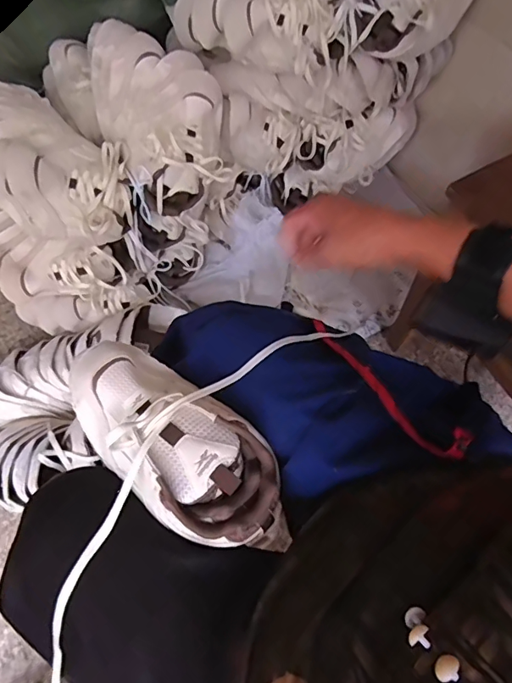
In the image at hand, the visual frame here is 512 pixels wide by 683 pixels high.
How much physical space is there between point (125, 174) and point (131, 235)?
0.370 feet

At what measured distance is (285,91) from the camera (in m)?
0.818

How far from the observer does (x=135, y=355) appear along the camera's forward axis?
48.5cm

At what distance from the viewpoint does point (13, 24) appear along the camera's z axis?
0.854 meters

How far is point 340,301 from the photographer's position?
96.3 cm

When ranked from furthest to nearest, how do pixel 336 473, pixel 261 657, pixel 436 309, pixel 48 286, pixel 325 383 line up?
pixel 48 286
pixel 325 383
pixel 336 473
pixel 436 309
pixel 261 657

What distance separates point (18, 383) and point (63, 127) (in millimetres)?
417

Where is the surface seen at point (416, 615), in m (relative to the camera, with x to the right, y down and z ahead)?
(0.080, 0.136, 0.238)

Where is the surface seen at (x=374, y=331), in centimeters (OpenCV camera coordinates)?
(23.9, -2.0, 96.6)

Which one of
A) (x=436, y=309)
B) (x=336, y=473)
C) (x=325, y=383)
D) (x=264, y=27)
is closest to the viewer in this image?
(x=436, y=309)

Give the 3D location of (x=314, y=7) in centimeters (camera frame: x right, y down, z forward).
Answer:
(8.5, -48.4, 69.3)

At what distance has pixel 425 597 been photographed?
0.249 meters

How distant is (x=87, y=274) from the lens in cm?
80.8

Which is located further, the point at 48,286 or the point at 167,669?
the point at 48,286

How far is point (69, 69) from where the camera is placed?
2.626 feet

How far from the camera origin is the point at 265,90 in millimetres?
824

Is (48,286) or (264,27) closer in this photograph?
(264,27)

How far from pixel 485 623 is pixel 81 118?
86.2 centimetres

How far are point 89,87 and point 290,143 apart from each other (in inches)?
13.72

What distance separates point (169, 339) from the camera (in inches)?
22.76

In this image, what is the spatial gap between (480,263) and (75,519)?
0.380 metres

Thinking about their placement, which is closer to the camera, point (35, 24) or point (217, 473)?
point (217, 473)

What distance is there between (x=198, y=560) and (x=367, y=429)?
0.180 m
